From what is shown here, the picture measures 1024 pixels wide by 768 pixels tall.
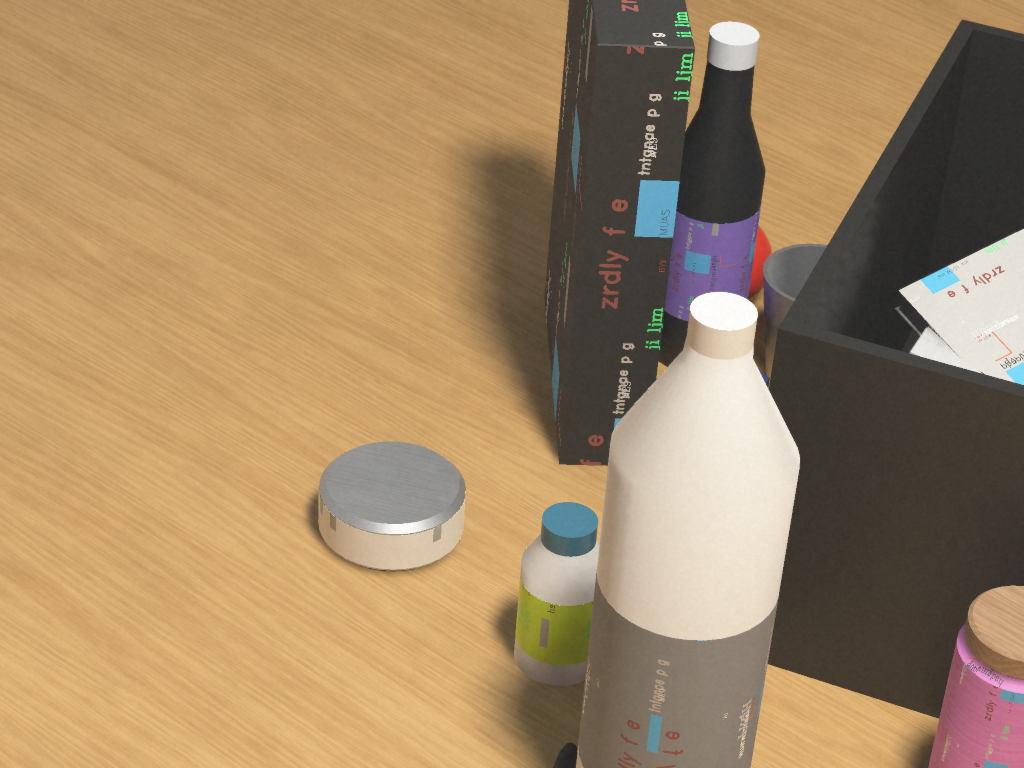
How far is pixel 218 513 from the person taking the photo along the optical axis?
1.446 metres

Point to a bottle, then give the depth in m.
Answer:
(716, 186), 1.507 m

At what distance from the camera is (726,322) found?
3.560ft

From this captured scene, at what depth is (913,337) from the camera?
1.633 meters

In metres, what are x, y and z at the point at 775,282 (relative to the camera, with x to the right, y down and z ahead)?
(0.169, -0.065, 1.576)

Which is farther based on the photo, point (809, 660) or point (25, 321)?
point (25, 321)

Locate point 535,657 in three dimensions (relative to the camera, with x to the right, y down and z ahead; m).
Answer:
(0.013, 0.148, 1.337)

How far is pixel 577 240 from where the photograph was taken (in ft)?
4.656

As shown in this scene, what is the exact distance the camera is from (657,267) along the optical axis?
142.0cm

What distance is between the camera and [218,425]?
1514mm

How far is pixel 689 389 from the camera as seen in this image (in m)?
1.099

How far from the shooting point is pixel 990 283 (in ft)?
4.662

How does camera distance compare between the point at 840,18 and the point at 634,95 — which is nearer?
the point at 634,95

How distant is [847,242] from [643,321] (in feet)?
0.548

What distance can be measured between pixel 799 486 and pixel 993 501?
0.338 ft

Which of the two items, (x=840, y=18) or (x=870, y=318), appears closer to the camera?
(x=870, y=318)

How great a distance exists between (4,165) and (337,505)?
0.483 metres

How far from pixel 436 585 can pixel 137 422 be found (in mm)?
234
